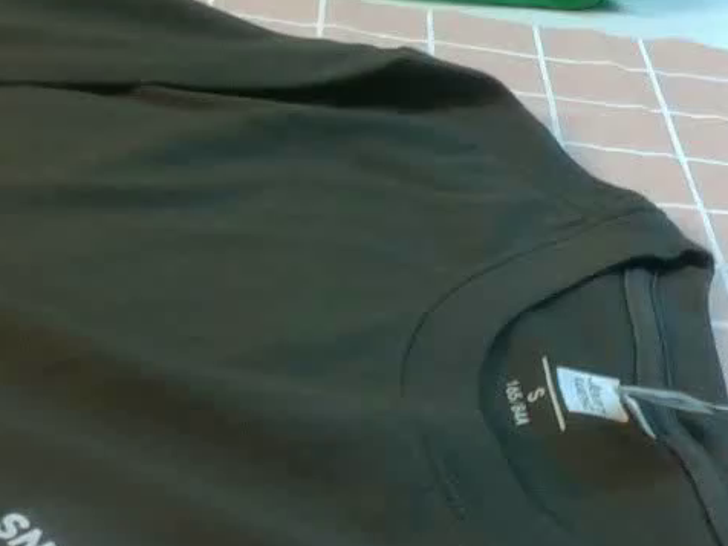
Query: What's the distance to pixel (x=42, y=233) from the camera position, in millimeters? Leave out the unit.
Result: 437
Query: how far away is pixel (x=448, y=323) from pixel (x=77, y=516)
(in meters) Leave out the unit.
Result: 0.139
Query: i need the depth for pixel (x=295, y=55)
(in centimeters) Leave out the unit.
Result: 55.2
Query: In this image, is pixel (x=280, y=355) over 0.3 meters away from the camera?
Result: Yep
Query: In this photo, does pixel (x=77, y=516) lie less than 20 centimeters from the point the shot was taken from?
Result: Nope
